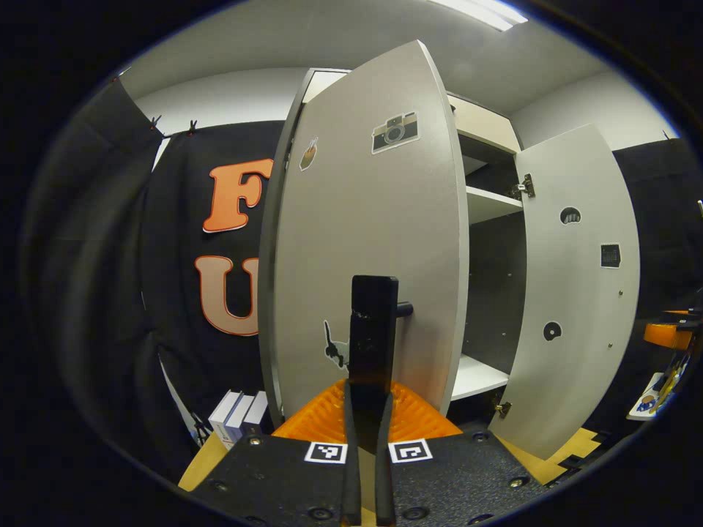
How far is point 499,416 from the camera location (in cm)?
33.4

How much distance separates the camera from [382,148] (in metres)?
0.157

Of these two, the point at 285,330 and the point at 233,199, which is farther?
the point at 233,199

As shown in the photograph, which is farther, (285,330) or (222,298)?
(222,298)

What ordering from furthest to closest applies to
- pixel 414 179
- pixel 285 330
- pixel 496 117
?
pixel 496 117 → pixel 285 330 → pixel 414 179

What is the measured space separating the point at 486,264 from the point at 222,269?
0.808 m

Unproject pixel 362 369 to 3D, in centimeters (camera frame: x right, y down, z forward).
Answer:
(0.5, 5.9, 10.4)

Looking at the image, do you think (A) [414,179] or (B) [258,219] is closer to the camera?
(A) [414,179]

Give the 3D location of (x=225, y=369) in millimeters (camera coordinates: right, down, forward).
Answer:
(-491, 456, 720)

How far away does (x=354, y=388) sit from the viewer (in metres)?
0.103

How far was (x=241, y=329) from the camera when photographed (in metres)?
0.729

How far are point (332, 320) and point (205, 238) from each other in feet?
2.455

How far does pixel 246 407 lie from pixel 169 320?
57.6cm

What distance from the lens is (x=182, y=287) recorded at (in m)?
0.698

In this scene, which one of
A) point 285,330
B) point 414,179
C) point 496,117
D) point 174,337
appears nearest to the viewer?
point 414,179

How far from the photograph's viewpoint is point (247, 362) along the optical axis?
73.7 centimetres

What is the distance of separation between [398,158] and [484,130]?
0.383 m

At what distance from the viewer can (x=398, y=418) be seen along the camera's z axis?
8.3 centimetres

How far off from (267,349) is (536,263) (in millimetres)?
484

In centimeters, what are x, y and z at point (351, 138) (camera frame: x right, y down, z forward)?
(-0.2, -13.0, 18.8)

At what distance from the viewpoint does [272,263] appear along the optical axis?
0.274m

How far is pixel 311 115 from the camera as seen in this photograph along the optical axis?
26.3 cm

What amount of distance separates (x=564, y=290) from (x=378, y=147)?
15.34 inches
